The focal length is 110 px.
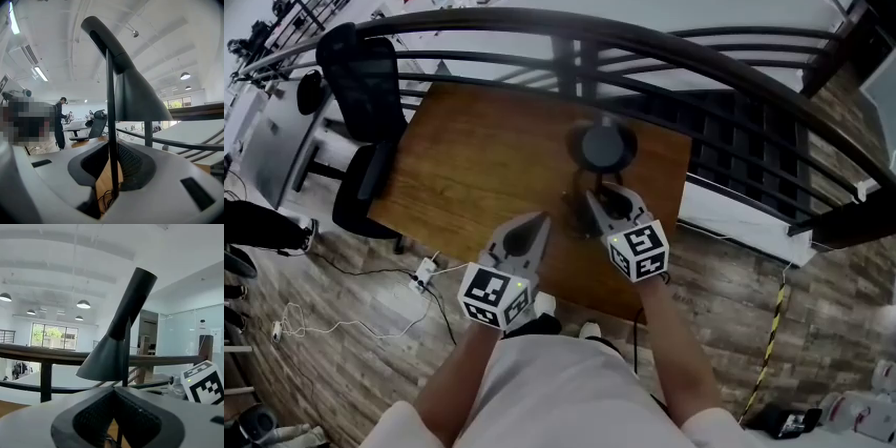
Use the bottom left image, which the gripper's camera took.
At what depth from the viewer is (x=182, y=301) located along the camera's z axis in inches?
134.12

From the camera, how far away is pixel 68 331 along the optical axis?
6.76 m

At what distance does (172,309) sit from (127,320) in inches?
172.56

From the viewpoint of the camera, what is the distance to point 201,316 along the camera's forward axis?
2809 millimetres

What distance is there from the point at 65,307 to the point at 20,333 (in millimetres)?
3494

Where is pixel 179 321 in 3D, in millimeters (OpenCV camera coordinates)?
(2469, -519, 3618)

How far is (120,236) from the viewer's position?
91.53 inches

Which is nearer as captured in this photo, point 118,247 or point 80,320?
point 118,247

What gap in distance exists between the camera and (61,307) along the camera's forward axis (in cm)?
645.6

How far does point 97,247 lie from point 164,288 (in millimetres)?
2380

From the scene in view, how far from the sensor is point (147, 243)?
2.38 metres

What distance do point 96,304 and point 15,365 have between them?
7438 millimetres

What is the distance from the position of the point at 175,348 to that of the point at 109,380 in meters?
4.20

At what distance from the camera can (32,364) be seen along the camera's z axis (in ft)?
24.00

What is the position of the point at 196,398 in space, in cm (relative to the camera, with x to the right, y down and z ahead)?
(12.2, 9.2, 12.5)

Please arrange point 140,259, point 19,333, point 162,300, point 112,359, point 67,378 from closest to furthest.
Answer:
point 112,359
point 67,378
point 140,259
point 162,300
point 19,333

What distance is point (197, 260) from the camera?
114.5cm

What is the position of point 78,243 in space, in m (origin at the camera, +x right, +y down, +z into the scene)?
(-0.973, -2.656, 2.515)

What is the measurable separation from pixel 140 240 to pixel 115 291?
2264 millimetres

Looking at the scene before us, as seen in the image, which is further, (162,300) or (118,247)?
(162,300)

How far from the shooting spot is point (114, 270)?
3848 mm

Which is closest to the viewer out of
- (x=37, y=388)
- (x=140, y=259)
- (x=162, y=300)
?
(x=37, y=388)

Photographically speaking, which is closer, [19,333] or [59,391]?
[59,391]
